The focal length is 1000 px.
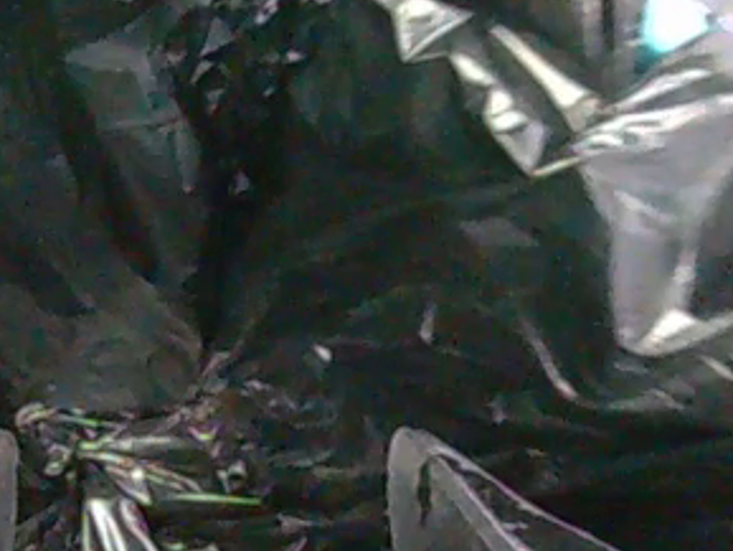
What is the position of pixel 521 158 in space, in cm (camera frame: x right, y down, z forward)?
(1.7, -1.3, 11.9)

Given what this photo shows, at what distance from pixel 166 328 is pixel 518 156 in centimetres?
12.2

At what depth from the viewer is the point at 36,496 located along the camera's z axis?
0.25m

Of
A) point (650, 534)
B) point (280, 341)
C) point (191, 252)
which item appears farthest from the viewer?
point (280, 341)

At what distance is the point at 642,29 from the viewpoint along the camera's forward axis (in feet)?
0.38

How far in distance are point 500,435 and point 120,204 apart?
0.240 ft

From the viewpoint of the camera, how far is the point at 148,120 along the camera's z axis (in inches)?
5.92

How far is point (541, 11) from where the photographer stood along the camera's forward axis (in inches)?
4.43

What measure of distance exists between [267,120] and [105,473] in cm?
14.3

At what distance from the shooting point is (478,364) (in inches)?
6.06

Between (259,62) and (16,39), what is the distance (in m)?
0.04

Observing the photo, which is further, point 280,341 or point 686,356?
point 280,341

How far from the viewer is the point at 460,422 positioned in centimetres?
16.7

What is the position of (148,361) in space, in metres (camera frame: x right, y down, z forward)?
(-0.055, 0.022, 0.247)

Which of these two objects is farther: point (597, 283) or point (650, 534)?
point (650, 534)

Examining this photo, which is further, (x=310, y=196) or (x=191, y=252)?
(x=191, y=252)

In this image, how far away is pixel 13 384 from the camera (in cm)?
24.1

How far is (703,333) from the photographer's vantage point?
0.409 feet

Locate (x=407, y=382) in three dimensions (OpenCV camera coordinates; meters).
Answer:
(0.007, 0.019, 0.176)

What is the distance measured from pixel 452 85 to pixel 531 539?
53 mm

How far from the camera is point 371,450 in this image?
0.20 m

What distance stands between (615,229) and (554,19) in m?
0.03

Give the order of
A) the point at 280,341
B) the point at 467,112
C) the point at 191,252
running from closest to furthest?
the point at 467,112, the point at 191,252, the point at 280,341
